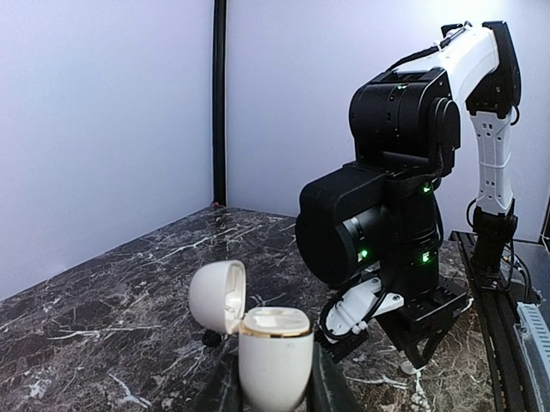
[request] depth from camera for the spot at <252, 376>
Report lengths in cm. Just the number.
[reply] 7.1
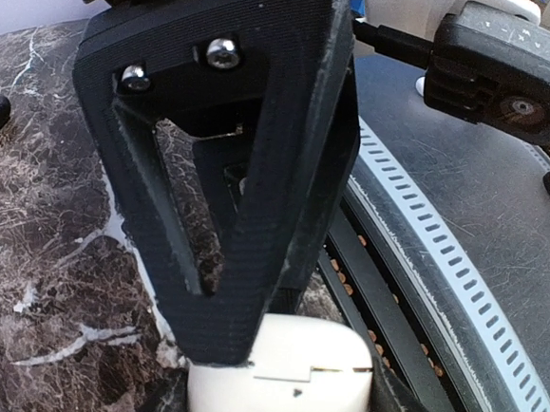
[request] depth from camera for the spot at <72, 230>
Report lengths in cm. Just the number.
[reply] 17.1
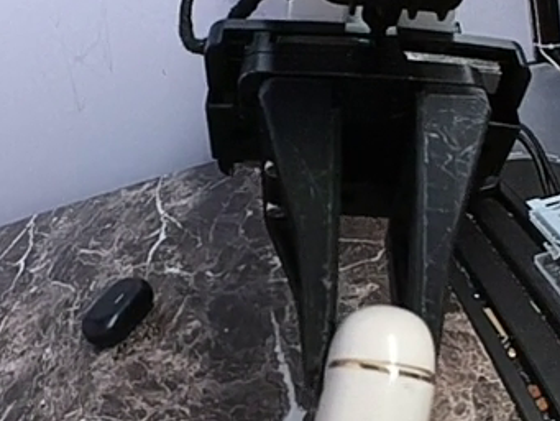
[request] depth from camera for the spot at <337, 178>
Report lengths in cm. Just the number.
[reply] 14.3
